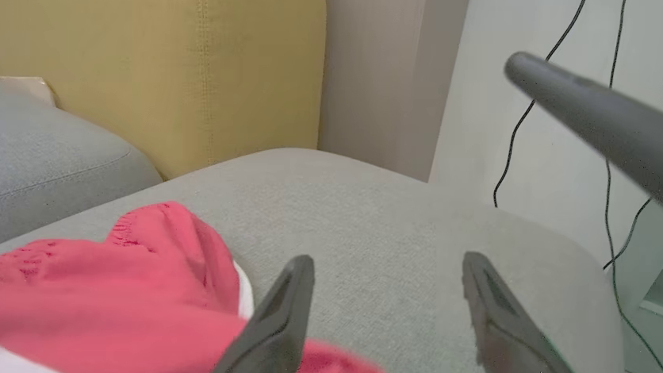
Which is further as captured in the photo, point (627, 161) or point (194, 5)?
point (194, 5)

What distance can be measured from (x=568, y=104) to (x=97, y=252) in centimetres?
23.7

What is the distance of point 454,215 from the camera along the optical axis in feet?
1.523

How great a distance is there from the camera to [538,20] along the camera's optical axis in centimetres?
78.3

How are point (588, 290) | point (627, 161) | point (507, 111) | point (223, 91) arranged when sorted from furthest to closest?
point (507, 111), point (223, 91), point (588, 290), point (627, 161)

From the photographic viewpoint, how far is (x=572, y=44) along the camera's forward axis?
75.4cm

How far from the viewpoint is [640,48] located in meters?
0.680

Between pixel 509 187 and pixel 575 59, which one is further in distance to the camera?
pixel 509 187

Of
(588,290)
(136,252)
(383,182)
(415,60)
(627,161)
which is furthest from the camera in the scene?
(415,60)

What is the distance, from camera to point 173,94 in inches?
24.60

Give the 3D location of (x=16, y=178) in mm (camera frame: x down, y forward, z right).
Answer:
(-7, 506, -373)

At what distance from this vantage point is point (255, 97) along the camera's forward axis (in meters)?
0.666

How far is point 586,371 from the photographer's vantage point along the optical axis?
10.26 inches

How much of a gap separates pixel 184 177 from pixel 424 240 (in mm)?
305

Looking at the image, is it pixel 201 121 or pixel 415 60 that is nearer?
pixel 201 121

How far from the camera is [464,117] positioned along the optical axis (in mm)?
935

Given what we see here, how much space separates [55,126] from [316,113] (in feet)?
1.414

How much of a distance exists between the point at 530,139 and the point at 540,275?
57.6 centimetres

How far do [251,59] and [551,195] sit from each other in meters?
0.703

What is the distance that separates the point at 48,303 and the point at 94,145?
507 millimetres

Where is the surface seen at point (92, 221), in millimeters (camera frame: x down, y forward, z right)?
(35, 393, -224)

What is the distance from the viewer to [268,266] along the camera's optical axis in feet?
1.063

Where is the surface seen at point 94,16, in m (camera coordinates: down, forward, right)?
(-0.259, 0.668, -0.360)
